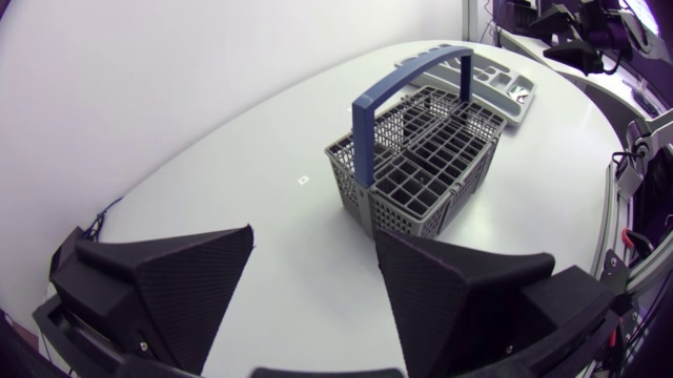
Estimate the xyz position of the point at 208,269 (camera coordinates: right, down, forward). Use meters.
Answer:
(-0.037, 0.031, 0.065)

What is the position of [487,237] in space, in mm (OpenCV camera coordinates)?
(229, 95, 274)

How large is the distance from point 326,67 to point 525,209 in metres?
0.726

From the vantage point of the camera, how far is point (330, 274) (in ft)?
0.975

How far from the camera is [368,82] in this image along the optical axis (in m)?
0.643

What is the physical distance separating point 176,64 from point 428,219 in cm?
65.1

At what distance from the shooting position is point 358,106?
0.184 m

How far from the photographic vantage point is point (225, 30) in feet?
1.704

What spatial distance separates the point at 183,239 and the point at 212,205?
414 mm

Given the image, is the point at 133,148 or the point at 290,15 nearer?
the point at 133,148

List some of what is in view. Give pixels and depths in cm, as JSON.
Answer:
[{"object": "basket", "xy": [422, 167], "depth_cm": 25.2}]

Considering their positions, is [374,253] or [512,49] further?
[512,49]

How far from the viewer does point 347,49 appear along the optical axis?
2.575 feet

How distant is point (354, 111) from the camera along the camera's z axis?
19.0 cm

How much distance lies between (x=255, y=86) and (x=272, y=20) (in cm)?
21.0

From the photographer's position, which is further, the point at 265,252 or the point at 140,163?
the point at 140,163

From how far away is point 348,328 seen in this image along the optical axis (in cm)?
24.2

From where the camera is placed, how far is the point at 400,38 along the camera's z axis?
896mm
